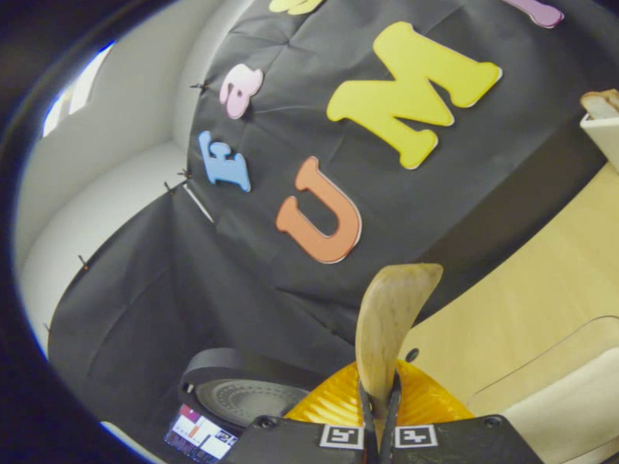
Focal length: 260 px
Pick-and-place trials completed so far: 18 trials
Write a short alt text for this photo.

A gripper holds a wooden utensil in front of a black cloth decorated with colorful letters.

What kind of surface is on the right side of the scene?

A light wooden tabletop

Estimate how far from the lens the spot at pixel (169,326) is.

The spot at pixel (169,326) sits about 88.6 centimetres away.

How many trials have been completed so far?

18 trials

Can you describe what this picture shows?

A tilted wrist-camera view shows a gripper holding a piece of wood above a light wooden table, with large colorful letters on a black cloth backdrop and a dark round object at the lower left.

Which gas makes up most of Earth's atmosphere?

Nitrogen

